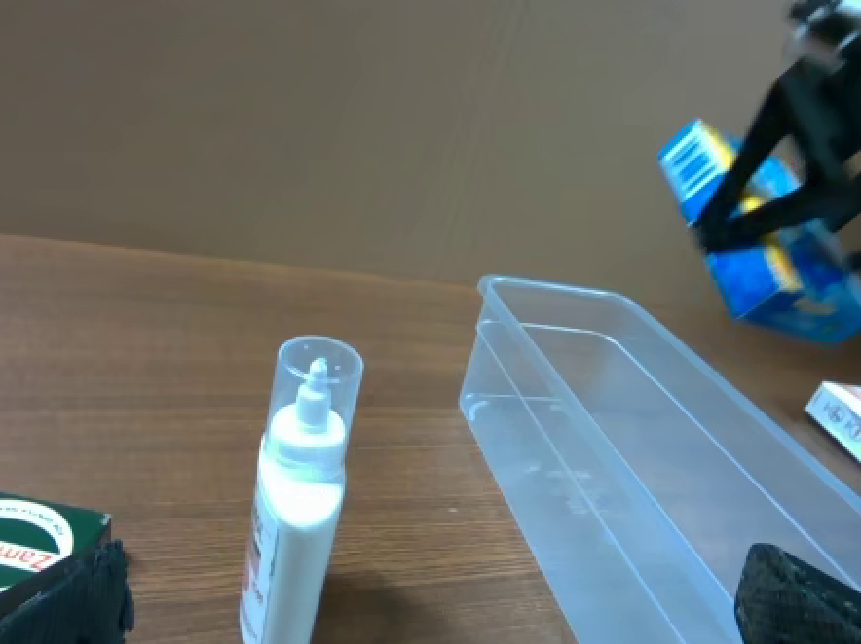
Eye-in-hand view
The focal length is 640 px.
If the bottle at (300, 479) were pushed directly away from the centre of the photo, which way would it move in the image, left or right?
left
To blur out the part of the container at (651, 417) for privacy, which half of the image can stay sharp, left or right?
left
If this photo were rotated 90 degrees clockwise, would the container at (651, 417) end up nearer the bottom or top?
bottom
